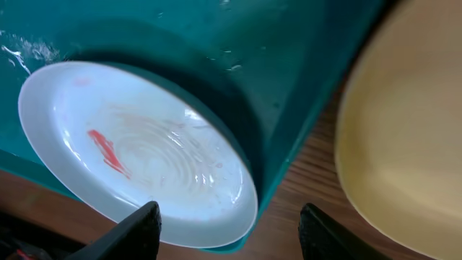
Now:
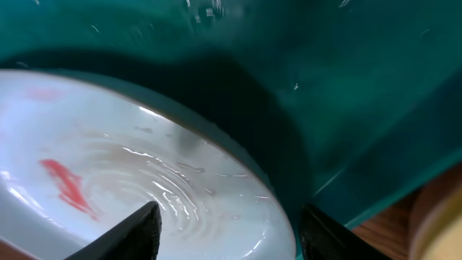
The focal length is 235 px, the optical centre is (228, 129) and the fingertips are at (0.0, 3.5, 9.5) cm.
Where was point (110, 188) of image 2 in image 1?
[133, 149]
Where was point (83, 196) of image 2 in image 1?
[117, 159]
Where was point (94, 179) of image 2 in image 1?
[121, 143]
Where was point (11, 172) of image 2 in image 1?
[70, 142]
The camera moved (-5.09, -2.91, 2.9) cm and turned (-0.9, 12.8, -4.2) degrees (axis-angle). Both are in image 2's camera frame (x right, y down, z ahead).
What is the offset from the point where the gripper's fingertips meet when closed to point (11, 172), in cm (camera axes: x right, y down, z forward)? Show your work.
Match in image 1: (70, 142)
Lens distortion: small
Corrected for the turn = (70, 142) rotated by (0.9, -12.8, 4.2) degrees = (-22, 124)
Shift in y = 124 - 172 = -48 px
Pixels from centre = 124 - 129 = -5 px
Depth = (focal length * move down - pixels from centre * move ahead) / shift = (235 * (-2.91) - (-5) * 2.9) / (-48) = (-683.85 - (-14.5)) / (-48) = -669.35 / (-48) = 13.9 cm
Right of the camera: about -13.0 cm
Down from the camera: about 2.6 cm
From the fingertips = (right, down, depth) - fingertips = (-13.0, 2.6, 13.9) - (0.0, 3.5, 9.5) = (-13.0, -0.9, 4.4) cm
Between the fingers? no
